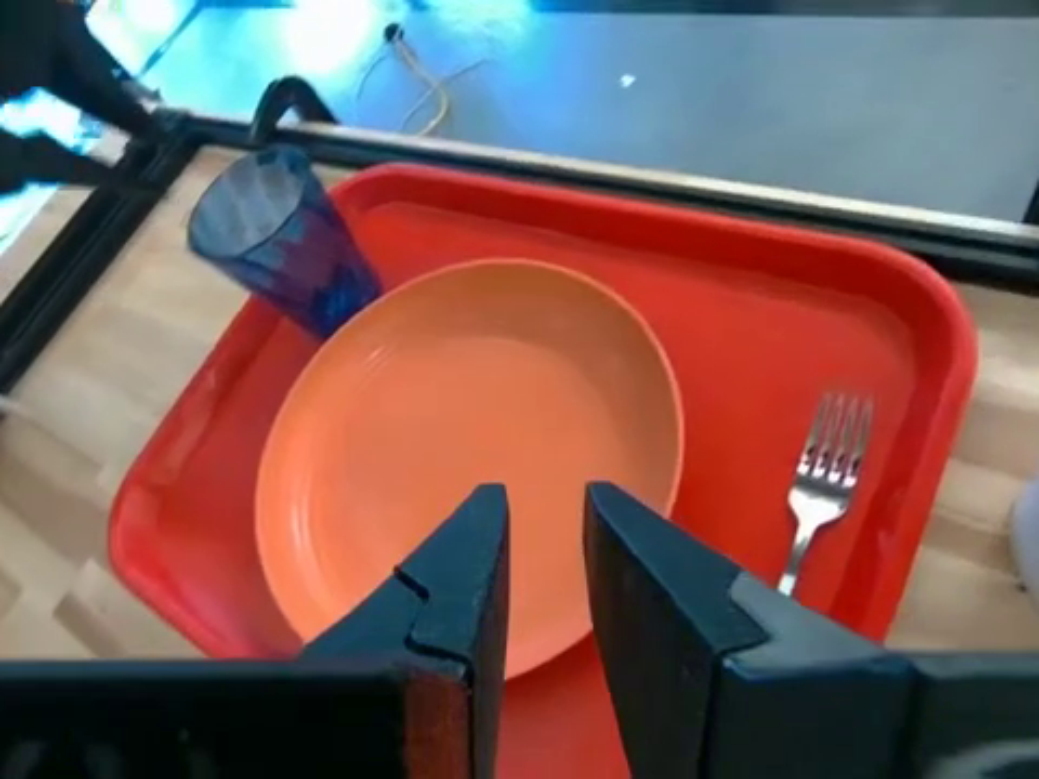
Before I go further, how long is the small faceted tumbler?
12.1 cm.
Depth of the small faceted tumbler from the viewer?
44.1 cm.
Does a 10 cm opening suffice to grasp the small faceted tumbler across its width?
Yes.
